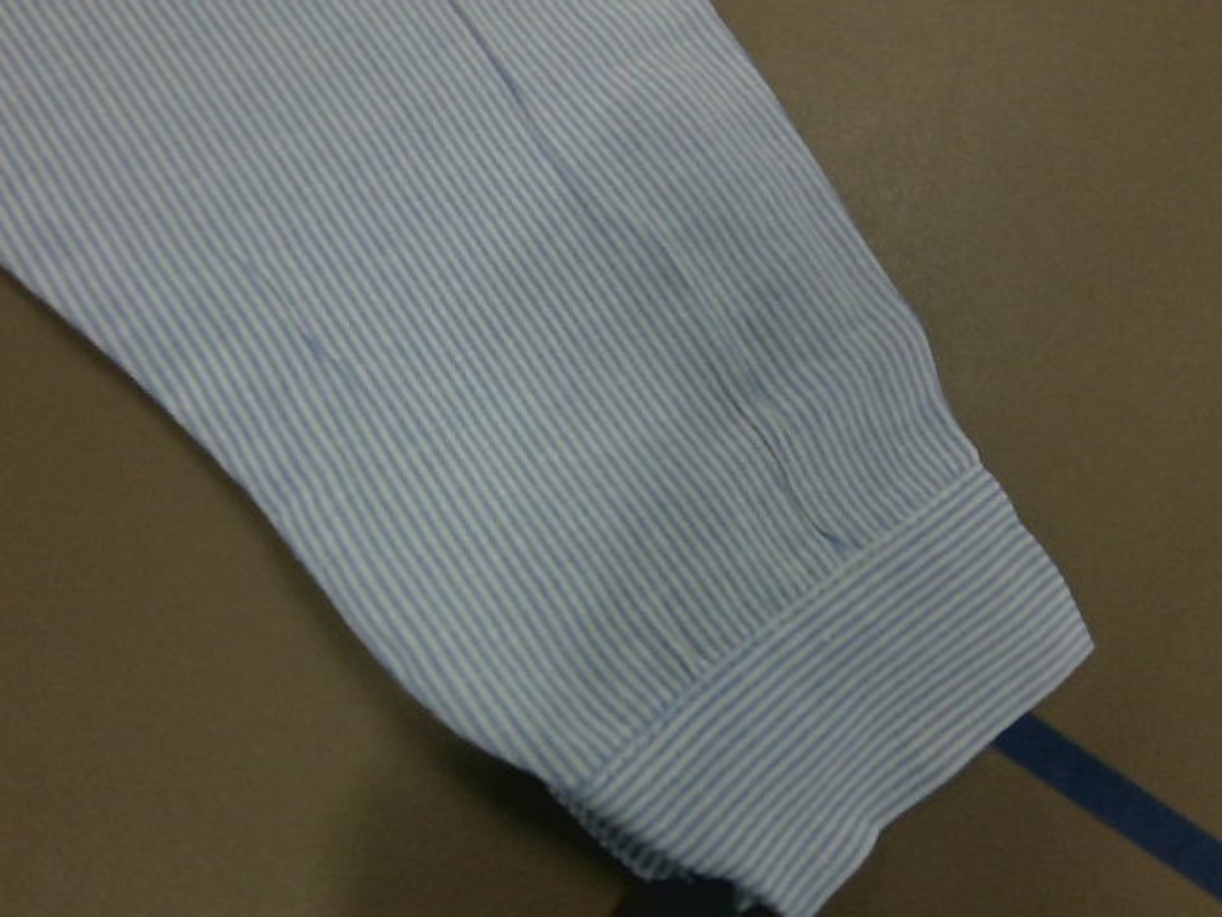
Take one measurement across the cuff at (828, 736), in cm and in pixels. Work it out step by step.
Actual span: about 9.8 cm
Edges: (656, 876), (1047, 560)
Span in the image = sqrt((1047 - 656)^2 + (876 - 560)^2) = 503 px
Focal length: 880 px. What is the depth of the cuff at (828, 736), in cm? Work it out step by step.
Distance from the camera = focal length * actual span / span in the image = 880 * 9.8 / 503 = 17.1 cm
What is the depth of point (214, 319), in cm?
16.6
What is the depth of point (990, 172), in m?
0.203
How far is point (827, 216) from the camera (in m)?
0.193
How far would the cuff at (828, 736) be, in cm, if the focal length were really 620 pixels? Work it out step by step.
Distance from the camera = focal length * actual span / span in the image = 620 * 9.8 / 503 = 12.1 cm
